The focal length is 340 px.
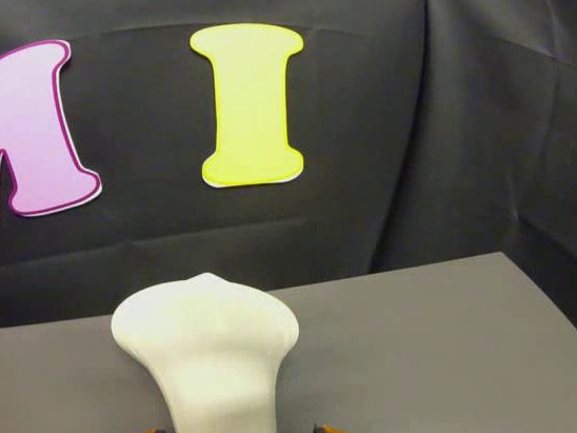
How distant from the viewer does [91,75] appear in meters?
0.395

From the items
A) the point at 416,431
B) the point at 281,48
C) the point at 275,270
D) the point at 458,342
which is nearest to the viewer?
the point at 416,431

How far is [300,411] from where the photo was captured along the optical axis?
0.147m

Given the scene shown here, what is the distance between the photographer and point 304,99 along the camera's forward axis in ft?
1.829

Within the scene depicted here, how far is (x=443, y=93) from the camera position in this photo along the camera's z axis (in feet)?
1.941

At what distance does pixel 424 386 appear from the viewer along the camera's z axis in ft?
0.532

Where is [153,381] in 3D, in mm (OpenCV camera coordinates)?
(-73, 102, 157)

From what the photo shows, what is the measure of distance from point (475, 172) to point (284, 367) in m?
0.632

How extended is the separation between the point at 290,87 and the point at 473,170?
395mm

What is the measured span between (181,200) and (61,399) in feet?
1.434

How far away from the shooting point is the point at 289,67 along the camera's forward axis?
520mm

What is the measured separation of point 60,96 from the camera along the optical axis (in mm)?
380

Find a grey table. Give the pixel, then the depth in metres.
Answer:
[463,370], 0.171 metres

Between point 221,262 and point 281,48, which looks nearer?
point 281,48

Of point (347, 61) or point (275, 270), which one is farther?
point (275, 270)

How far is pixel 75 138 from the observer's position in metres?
0.415

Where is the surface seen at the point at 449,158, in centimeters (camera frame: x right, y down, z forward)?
(32.6, -15.0, 64.5)

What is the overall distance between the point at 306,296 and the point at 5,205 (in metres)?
0.468

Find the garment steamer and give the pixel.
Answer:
(222, 390)
